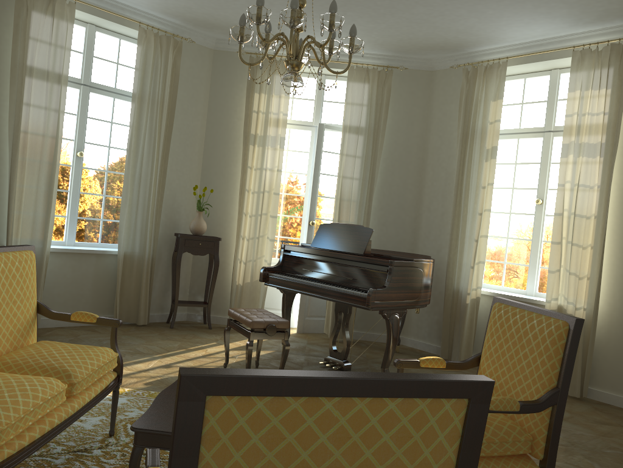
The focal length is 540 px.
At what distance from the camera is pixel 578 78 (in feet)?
17.6

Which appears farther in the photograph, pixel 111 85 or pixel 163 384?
pixel 111 85

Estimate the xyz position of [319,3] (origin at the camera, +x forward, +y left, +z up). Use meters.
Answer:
(5.40, -0.08, 2.31)

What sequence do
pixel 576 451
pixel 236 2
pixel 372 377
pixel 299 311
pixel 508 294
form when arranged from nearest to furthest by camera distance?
1. pixel 372 377
2. pixel 576 451
3. pixel 236 2
4. pixel 508 294
5. pixel 299 311

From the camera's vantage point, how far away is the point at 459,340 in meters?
6.06

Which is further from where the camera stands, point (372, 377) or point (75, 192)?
point (75, 192)

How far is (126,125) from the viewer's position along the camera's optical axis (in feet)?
21.4

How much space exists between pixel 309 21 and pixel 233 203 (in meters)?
2.40

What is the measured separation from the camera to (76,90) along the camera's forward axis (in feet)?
20.0

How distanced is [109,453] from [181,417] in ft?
7.77

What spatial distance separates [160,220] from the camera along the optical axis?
6.60 m

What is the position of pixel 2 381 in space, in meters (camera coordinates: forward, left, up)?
(2.29, 1.31, -0.63)

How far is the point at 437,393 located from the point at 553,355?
5.31 feet

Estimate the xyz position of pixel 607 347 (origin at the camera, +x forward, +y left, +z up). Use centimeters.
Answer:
(517, -283, -108)

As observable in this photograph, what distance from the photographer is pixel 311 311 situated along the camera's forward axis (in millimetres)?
6976

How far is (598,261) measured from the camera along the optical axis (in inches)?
203

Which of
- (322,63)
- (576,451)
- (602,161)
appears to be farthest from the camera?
(602,161)

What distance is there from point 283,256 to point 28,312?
2.94 metres

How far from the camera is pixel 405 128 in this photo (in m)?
6.85

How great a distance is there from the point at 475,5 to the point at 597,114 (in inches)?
61.7

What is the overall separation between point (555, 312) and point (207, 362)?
11.1 ft

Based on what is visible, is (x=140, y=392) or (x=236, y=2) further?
(x=236, y=2)

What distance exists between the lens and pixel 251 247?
675 centimetres
